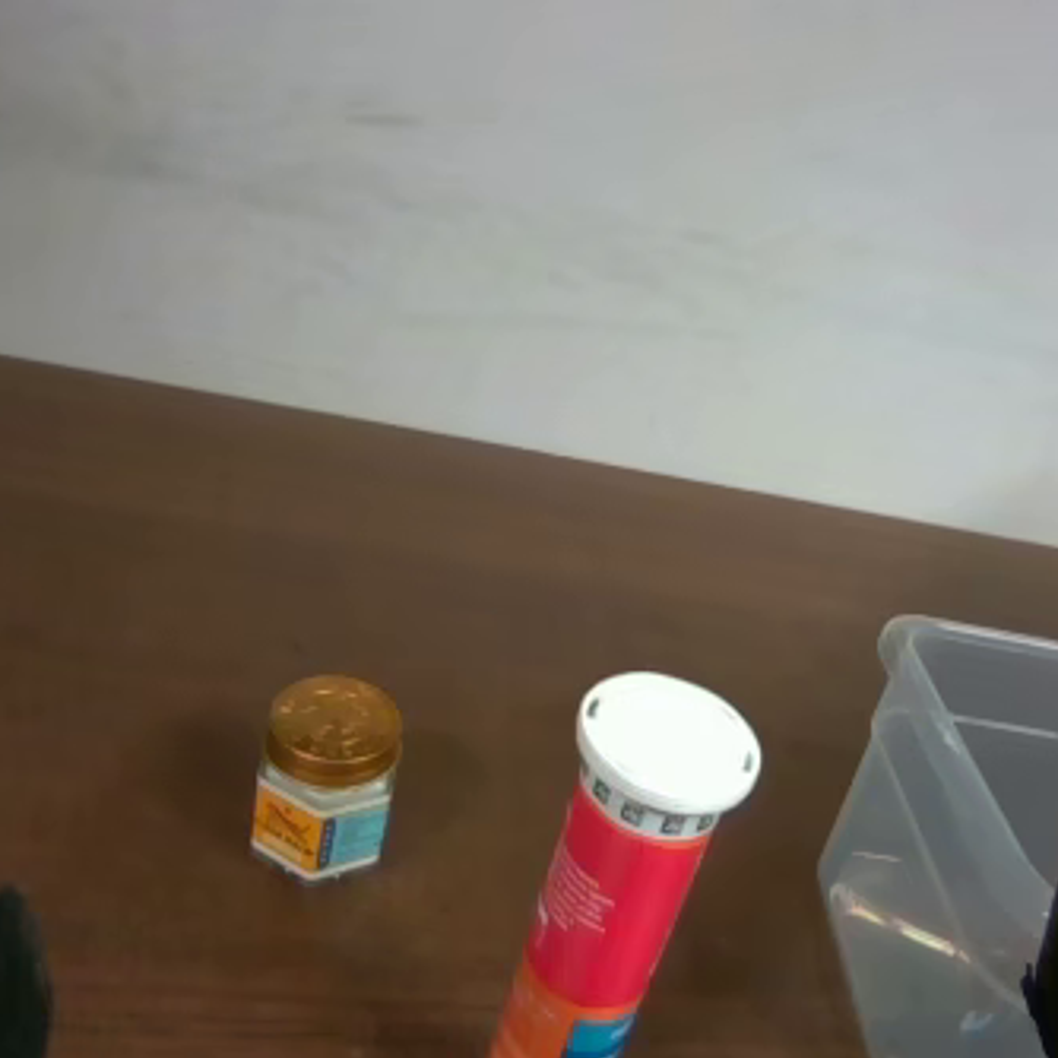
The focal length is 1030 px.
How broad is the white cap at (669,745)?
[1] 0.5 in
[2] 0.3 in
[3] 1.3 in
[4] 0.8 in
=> 3
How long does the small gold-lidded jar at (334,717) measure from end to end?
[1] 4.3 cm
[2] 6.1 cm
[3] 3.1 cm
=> 2
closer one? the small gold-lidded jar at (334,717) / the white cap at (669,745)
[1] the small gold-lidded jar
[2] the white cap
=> 2
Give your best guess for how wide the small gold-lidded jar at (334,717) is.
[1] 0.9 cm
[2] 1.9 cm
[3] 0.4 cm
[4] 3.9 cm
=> 4
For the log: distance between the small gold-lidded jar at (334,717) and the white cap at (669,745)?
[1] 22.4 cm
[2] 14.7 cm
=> 2
